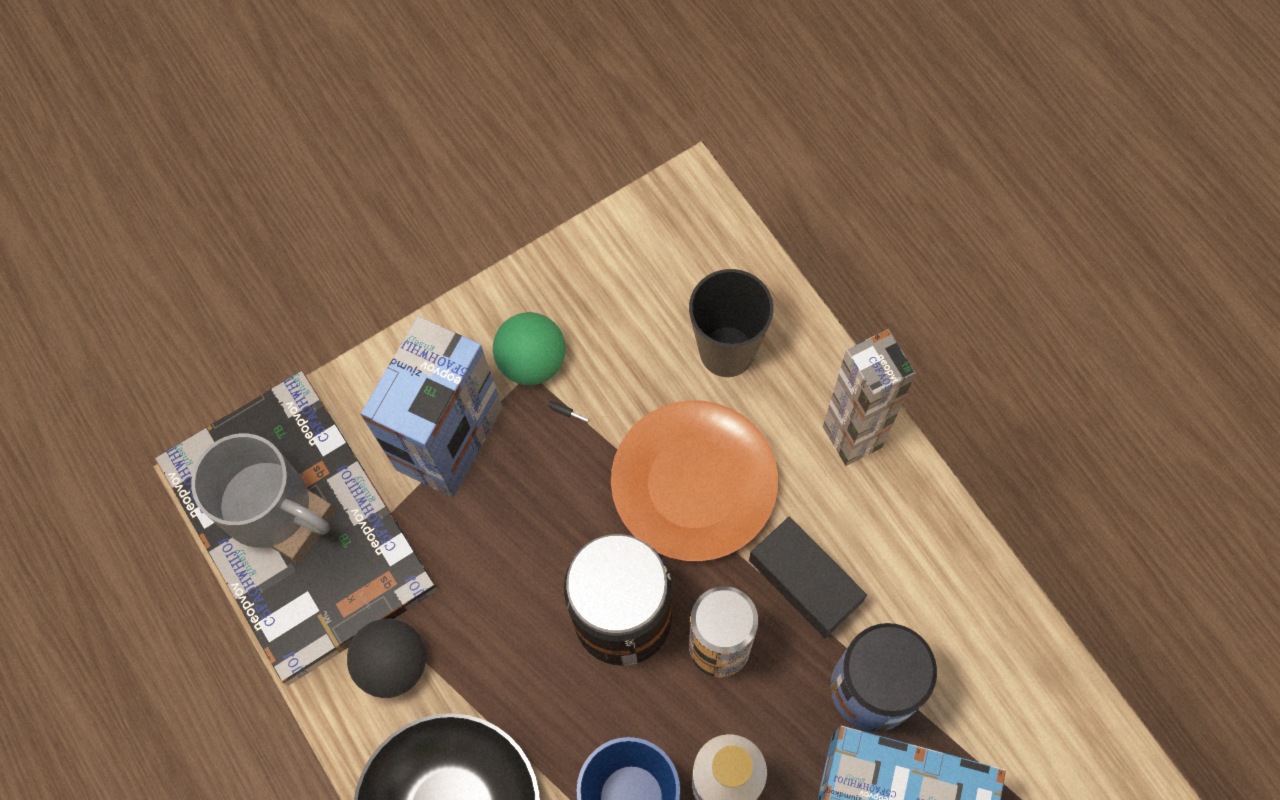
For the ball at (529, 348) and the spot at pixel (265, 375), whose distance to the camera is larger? The spot at pixel (265, 375)
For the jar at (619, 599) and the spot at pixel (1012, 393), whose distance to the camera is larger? The spot at pixel (1012, 393)
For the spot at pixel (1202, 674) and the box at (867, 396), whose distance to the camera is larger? The spot at pixel (1202, 674)
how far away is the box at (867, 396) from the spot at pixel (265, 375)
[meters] Approx. 1.15m
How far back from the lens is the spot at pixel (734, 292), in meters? Approx. 1.31m
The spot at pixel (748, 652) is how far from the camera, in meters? Approx. 1.21m
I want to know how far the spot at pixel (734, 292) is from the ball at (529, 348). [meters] Approx. 0.19m
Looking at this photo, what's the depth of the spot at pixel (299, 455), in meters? Approx. 1.32m
